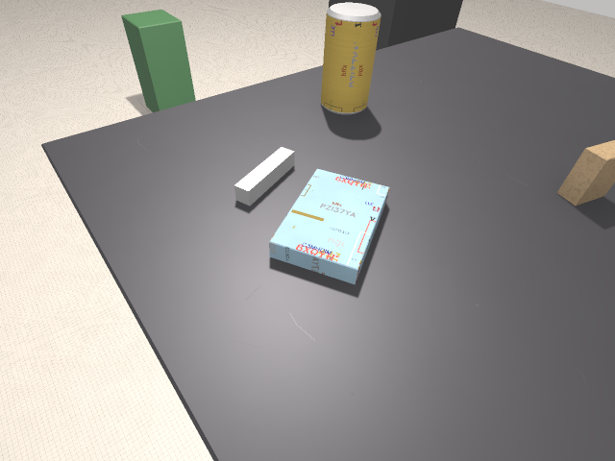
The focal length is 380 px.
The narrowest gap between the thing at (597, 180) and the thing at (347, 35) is 25.7 centimetres.
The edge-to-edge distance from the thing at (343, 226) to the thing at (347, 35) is 15.7 centimetres.
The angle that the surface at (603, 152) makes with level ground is 2°.
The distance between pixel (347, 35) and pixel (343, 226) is 25.4 centimetres.
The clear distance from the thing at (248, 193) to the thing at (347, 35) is 13.3 centimetres.
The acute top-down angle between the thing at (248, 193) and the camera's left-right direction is 60°.
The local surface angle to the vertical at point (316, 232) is 90°.
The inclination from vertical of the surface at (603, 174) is 0°.
